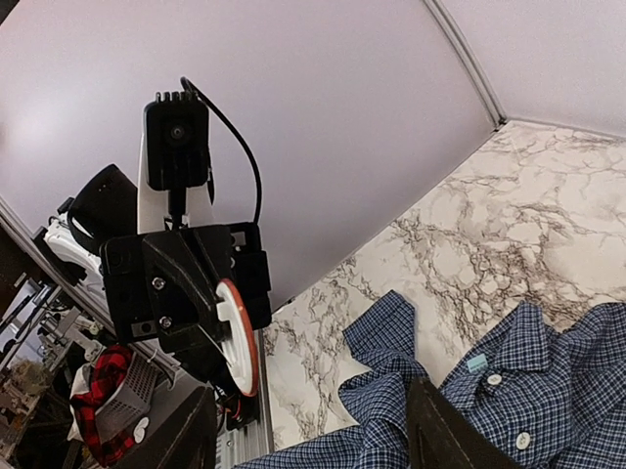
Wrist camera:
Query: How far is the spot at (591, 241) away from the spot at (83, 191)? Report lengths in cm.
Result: About 52.3 centimeters, straight-line.
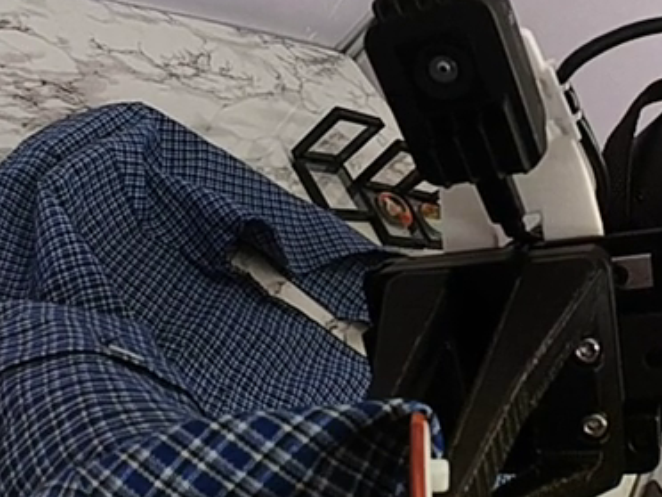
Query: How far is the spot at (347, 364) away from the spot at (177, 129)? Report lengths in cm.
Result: About 21.4 centimeters, straight-line.
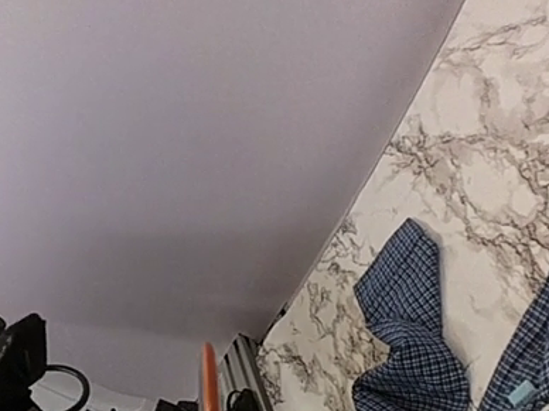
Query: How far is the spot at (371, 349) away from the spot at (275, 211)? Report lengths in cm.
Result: About 27.2 centimeters, straight-line.
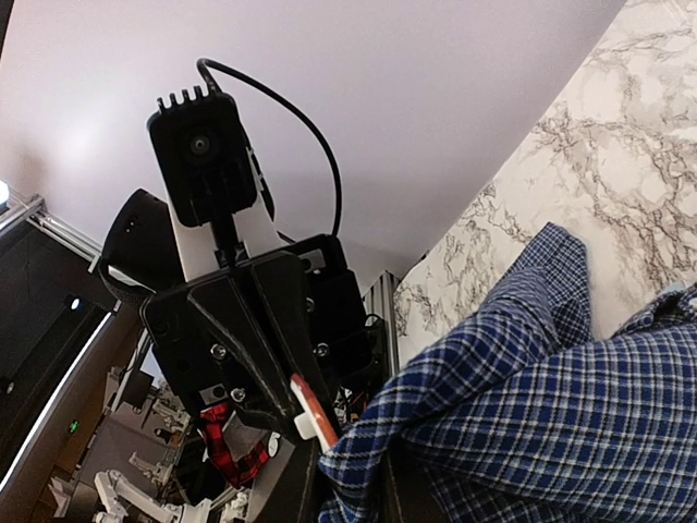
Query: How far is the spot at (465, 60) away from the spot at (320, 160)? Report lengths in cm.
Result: About 27.3 centimeters, straight-line.
